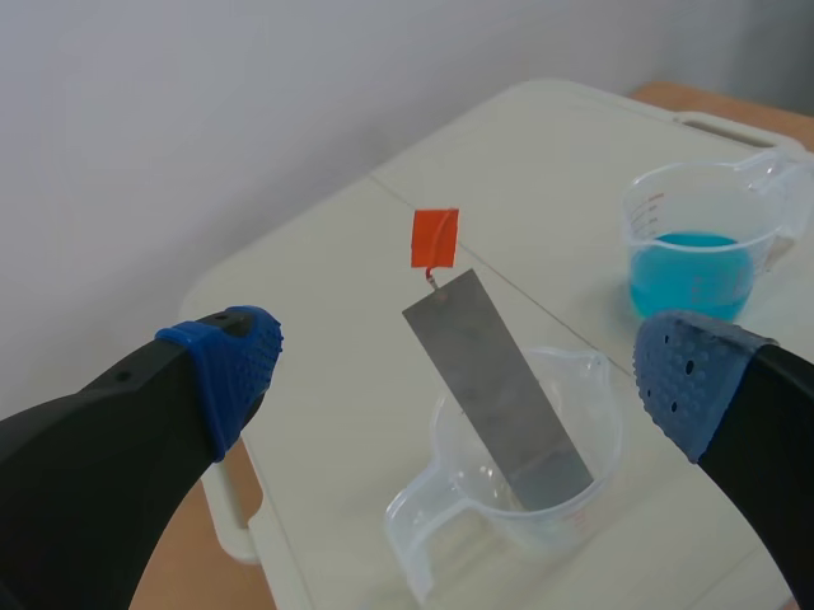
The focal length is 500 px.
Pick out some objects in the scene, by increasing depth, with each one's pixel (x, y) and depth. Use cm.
clear plastic measuring cup: [461, 475]; 26.2 cm
gray metal plate: [469, 345]; 26.8 cm
blue liquid: [719, 285]; 30.4 cm
clear plastic measuring cup: [698, 237]; 36.2 cm

